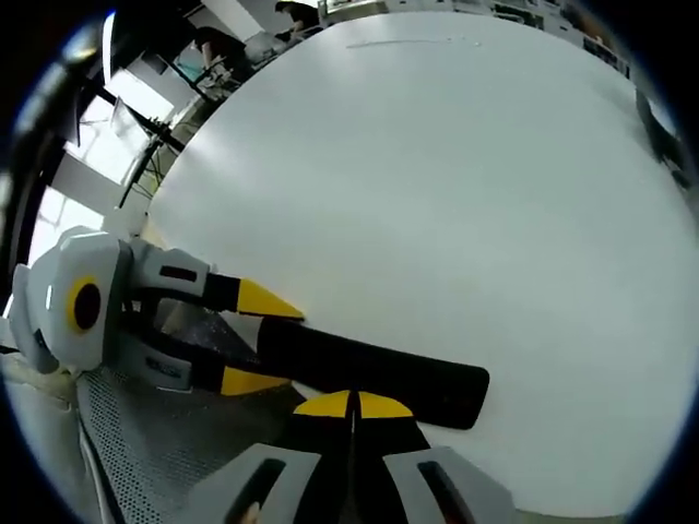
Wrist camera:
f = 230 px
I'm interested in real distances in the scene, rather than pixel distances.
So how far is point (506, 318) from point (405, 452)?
4.0 inches
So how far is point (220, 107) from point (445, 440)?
37.0 inches
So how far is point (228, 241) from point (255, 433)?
7.8 inches
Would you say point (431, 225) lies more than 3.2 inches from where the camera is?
yes
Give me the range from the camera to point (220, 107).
20.3 inches
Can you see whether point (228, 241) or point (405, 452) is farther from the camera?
point (228, 241)
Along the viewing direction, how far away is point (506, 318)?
4.5 inches
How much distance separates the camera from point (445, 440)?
4.2 inches
